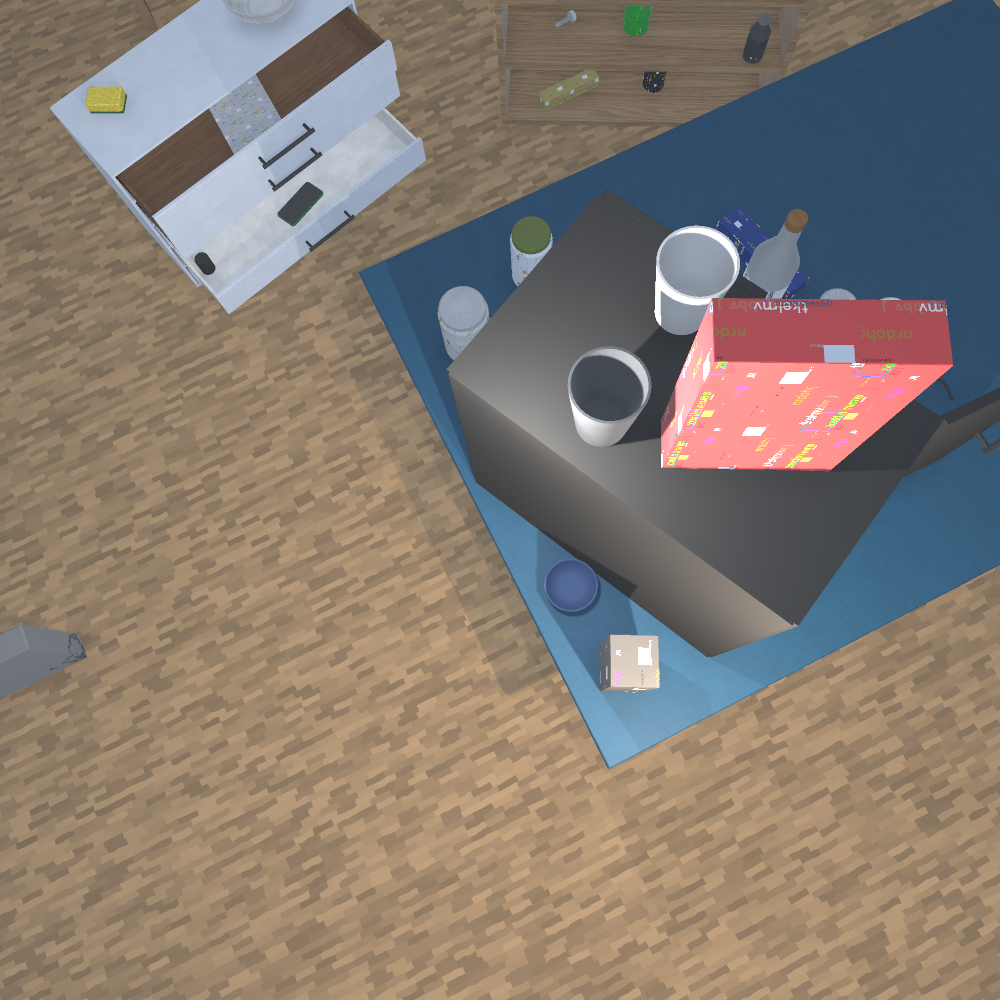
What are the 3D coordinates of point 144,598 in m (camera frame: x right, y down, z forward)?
(-0.973, 0.270, 2.245)

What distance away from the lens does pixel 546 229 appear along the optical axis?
1418 millimetres

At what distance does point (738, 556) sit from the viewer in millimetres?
925

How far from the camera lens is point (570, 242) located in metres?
1.038

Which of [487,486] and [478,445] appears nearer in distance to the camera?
[478,445]

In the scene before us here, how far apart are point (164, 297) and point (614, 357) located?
2.014m

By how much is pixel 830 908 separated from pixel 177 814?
1.633 m

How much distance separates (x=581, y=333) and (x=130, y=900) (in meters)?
1.892

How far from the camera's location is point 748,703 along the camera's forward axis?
2105 mm

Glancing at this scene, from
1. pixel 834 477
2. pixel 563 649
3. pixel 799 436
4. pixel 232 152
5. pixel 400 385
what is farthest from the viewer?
pixel 400 385

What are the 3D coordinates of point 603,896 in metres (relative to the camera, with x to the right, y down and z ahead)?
(0.253, 0.968, 2.002)

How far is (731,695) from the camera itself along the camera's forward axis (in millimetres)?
1340

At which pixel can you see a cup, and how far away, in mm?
(607, 393), 962 mm

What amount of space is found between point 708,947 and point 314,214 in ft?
7.279

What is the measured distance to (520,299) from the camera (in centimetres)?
102.0

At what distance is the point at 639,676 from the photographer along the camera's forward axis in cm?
115.6

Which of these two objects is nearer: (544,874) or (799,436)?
(799,436)

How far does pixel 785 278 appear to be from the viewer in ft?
4.341
